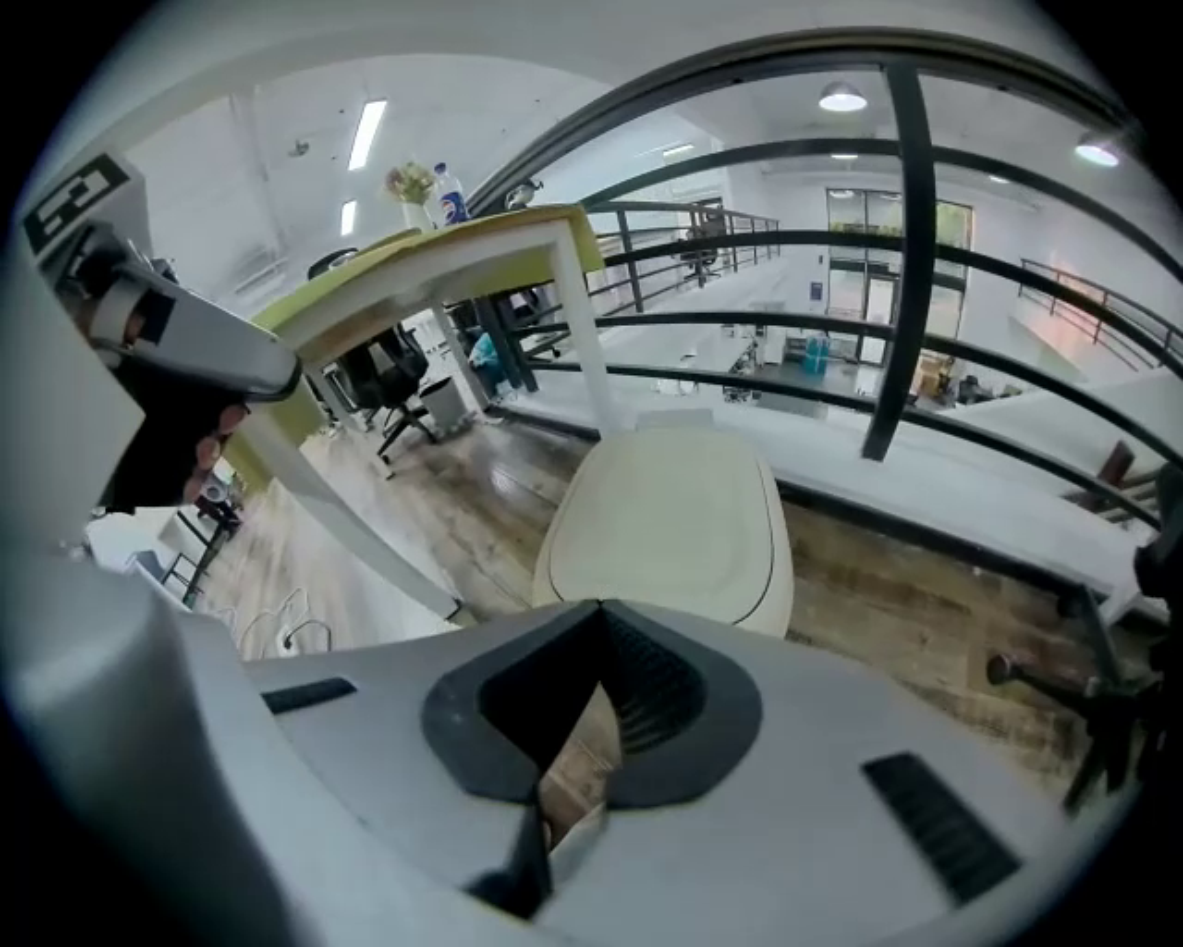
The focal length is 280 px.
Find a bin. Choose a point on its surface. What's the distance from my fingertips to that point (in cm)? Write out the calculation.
Where the fingertips would meet: pixel (582, 596), depth: about 10.7 cm
Bin: pixel (675, 520), depth: about 23.6 cm
Ahead = object depth - fingertip depth = 23.6 - 10.7 = 12.9 cm
Right of the fingertips: about 7.4 cm
Down from the fingertips: about -0.5 cm
Total distance = sqrt(ahead^2 + right^2 + down^2) = sqrt(12.9^2 + 7.4^2 + (-0.5)^2) = 14.9 cm
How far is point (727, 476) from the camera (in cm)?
25.9
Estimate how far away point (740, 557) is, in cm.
19.3
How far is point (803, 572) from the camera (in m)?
0.509
